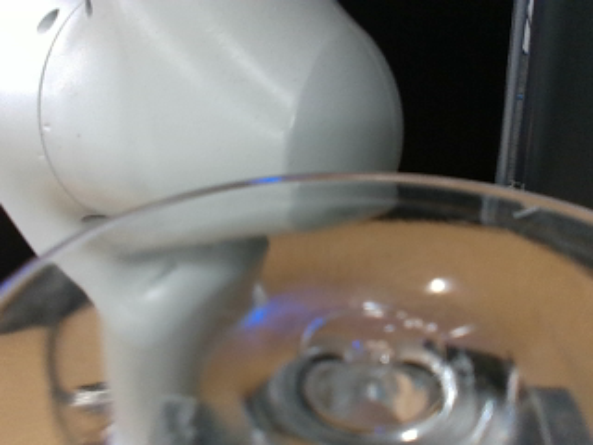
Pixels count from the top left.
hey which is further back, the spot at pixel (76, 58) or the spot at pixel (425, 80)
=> The spot at pixel (425, 80)
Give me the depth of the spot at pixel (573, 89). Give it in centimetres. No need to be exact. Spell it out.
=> Sixty-four centimetres
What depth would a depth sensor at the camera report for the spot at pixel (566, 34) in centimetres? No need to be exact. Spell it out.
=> Sixty-three centimetres
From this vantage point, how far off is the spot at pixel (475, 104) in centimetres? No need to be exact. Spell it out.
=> Seventy-two centimetres
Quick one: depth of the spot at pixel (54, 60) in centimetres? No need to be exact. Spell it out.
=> Twenty-four centimetres
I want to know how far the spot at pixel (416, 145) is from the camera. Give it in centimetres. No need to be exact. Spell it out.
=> Seventy-two centimetres
